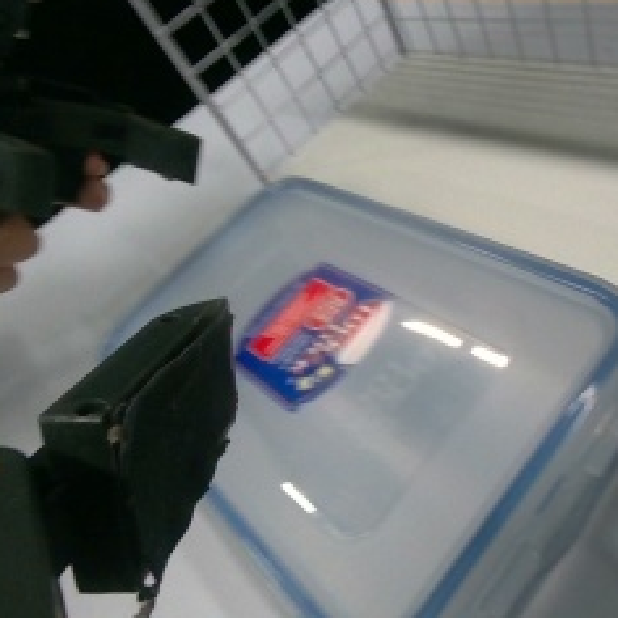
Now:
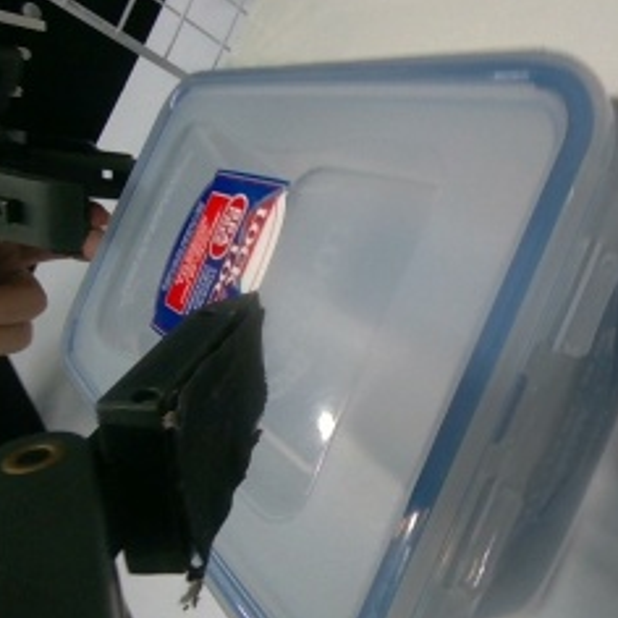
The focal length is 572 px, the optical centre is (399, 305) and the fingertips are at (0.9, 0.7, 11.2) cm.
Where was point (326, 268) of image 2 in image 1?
[407, 384]
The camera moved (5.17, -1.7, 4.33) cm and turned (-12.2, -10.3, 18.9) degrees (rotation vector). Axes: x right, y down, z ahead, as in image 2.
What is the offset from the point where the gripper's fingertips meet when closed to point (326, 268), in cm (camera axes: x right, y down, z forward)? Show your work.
Same point in image 1: (407, 384)
Lens distortion: small
Corrected for the turn = (407, 384) rotated by (12.2, 10.3, -18.9) degrees = (515, 240)
Disparity in x = 515 - 326 = 189 px
Pixels from centre = 515 - 399 = 116 px
Depth = (focal length × move right - pixels from centre × move ahead) / disparity = (572 × 5.17 - 116 × 4.33) / 189 = (2957.24 - 502.28) / 189 = 2454.96 / 189 = 13.0 cm
Right of the camera = (x - centre x) × depth / focal length = (326 - 399) × 13.0 / 572 = -1.7 cm
Down from the camera = (y - centre y) × depth / focal length = (268 - 305) × 13.0 / 572 = -0.8 cm
From the fingertips = (right, down, depth) - fingertips = (-1.7, -0.8, 13.0) - (0.9, 0.7, 11.2) = (-2.6, -1.5, 1.8) cm
Between the fingers? no
